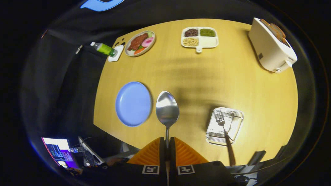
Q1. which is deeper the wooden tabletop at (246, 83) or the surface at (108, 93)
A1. The surface at (108, 93)

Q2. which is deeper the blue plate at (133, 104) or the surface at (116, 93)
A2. The surface at (116, 93)

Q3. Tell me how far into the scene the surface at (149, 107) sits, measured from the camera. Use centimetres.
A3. 36.9 cm

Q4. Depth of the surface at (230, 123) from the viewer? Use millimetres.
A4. 239 mm

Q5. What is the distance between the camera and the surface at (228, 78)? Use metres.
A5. 0.280 m

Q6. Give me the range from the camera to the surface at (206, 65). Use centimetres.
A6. 32.2 cm

